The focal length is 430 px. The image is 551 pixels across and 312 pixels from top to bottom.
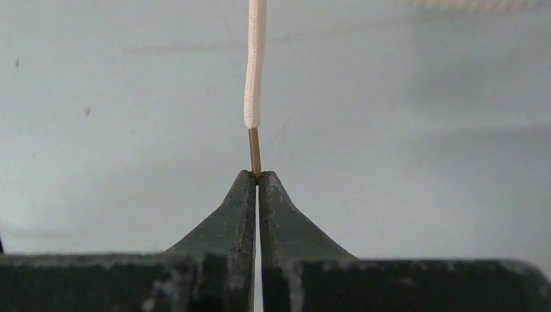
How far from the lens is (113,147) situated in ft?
0.737

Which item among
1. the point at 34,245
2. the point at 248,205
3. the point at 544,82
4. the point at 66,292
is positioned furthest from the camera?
the point at 34,245

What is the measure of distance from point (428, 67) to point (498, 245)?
0.095 meters

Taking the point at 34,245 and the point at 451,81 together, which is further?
the point at 34,245

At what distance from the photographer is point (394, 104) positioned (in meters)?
0.202

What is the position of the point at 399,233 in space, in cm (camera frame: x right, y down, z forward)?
(6.2, 3.8, 22.0)

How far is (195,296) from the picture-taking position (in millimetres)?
40

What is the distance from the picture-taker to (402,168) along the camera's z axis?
0.211 meters

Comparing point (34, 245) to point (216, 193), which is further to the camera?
point (34, 245)

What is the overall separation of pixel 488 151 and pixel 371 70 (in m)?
0.066

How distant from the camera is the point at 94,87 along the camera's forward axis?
21.6 cm

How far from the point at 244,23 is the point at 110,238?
0.140 meters

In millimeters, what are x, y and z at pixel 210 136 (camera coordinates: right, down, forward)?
(-33, -10, 217)

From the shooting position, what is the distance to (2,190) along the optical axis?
240mm

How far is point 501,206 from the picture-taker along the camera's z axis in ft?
0.691

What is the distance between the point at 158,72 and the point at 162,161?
0.152 feet

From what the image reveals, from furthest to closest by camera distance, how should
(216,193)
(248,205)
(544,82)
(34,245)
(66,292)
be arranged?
(34,245), (216,193), (544,82), (248,205), (66,292)

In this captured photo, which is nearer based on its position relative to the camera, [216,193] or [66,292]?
[66,292]

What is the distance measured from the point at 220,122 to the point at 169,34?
1.95 inches

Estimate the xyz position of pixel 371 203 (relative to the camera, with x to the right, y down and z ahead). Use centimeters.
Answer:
(4.7, 2.3, 21.7)

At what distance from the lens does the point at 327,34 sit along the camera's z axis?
0.644ft

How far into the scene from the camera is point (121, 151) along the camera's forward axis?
0.737ft

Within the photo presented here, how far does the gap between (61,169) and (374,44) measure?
0.176 metres
